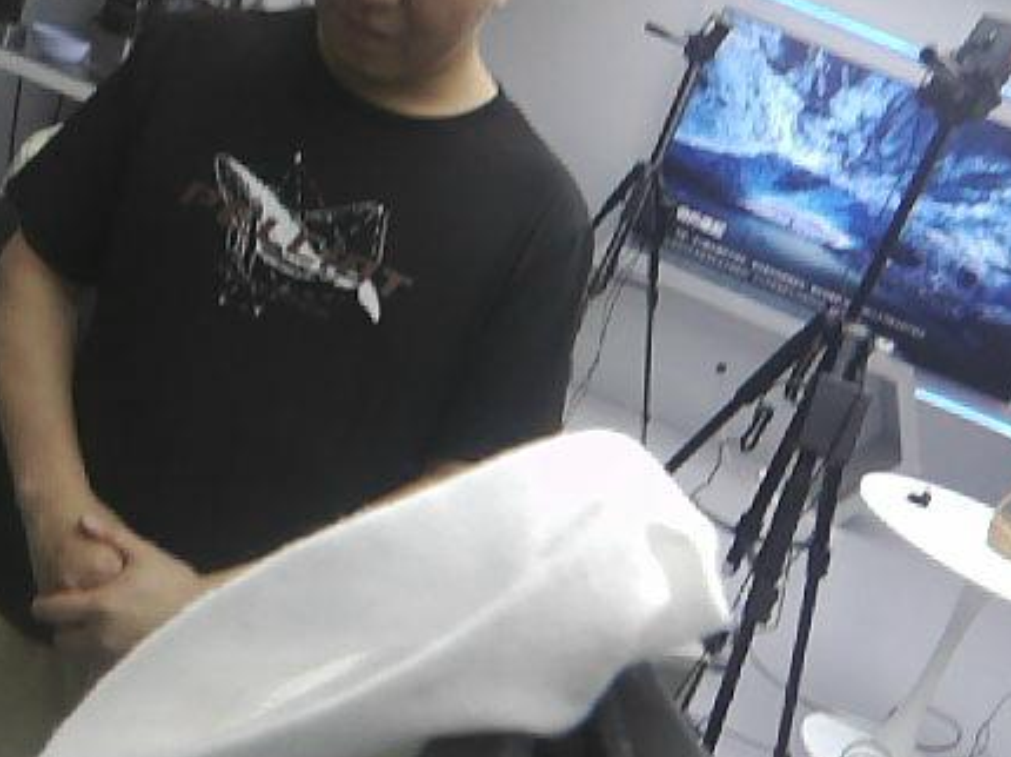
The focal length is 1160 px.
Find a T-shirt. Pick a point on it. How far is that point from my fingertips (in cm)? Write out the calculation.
Where the fingertips would meet: at (560, 726), depth ≈ 12.2 cm
T-shirt: at (339, 280), depth ≈ 93.6 cm
Forward = object depth − fingertip depth = 93.6 − 12.2 = 81.4 cm
Right of the fingertips ≈ -16.9 cm
Down from the fingertips ≈ -14.5 cm
Distance = √(forward² + right² + down²) = √(81.4² + (-16.9)² + (-14.5)²) = 84.4 cm
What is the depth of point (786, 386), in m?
1.87
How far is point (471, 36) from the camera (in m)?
0.90
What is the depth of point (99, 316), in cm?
101.4
